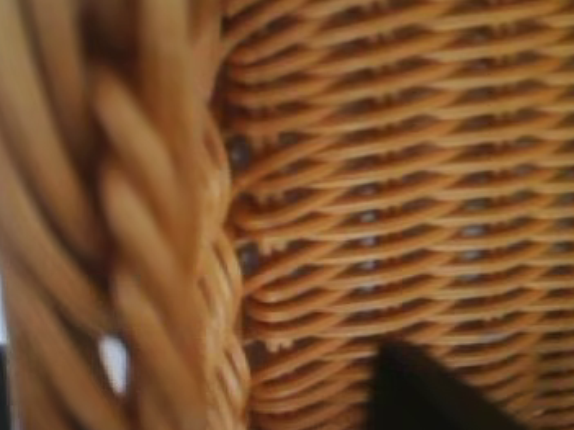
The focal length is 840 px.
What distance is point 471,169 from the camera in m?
0.161

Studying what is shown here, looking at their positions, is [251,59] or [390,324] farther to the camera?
[390,324]

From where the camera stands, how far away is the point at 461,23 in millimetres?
149

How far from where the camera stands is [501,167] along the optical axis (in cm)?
16.4

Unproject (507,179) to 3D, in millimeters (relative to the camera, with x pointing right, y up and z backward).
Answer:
(41, 7, -165)

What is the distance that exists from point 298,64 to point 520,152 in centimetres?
4.8

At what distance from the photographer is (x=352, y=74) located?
0.147m

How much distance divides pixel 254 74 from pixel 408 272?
5.1 cm

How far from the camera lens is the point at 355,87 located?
0.486ft

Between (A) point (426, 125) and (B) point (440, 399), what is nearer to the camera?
(B) point (440, 399)

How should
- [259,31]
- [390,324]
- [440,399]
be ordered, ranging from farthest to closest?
[390,324]
[259,31]
[440,399]

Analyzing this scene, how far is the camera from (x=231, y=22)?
138mm

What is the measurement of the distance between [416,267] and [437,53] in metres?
0.041

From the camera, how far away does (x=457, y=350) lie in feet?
0.583

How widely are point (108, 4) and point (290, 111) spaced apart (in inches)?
2.35

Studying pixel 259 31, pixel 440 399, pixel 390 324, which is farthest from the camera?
pixel 390 324

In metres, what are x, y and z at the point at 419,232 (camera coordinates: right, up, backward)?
(0.025, -0.003, -0.163)

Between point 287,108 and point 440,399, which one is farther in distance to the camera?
point 287,108

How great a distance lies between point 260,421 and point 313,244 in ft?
0.128

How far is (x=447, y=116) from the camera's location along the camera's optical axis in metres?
0.155

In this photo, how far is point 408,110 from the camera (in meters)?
0.152

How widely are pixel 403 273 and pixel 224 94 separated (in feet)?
0.166

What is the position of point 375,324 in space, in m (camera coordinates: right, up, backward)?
(0.017, -0.021, -0.167)
